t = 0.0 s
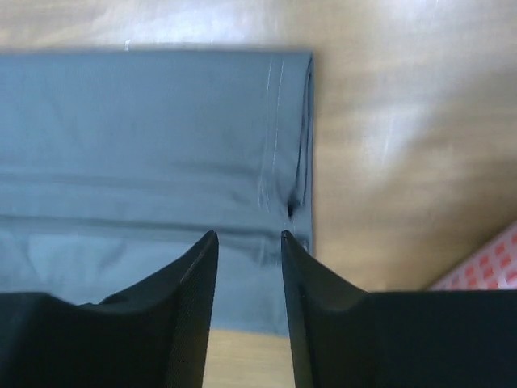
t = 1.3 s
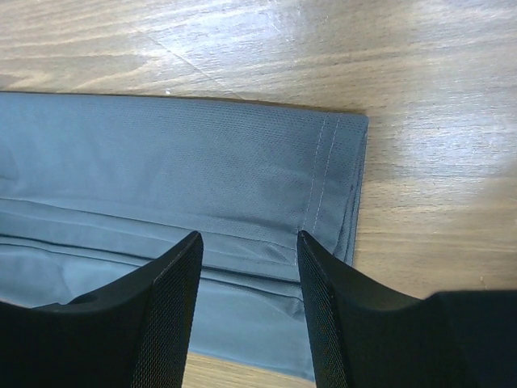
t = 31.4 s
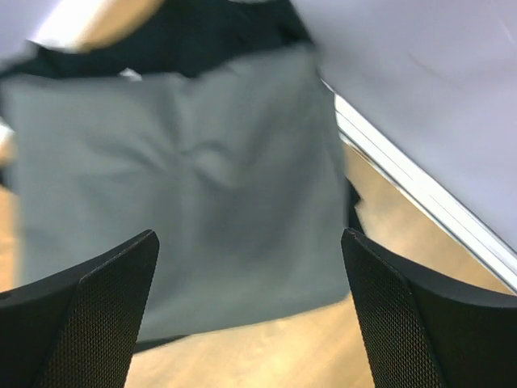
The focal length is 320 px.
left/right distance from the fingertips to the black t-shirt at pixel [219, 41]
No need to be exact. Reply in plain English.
For the black t-shirt at pixel [219, 41]: 24 mm to the left.

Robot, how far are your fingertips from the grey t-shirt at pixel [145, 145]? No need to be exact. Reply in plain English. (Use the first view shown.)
It measures 115 mm.

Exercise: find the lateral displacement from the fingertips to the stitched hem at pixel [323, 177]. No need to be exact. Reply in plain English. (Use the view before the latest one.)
Maybe 42 mm to the right.

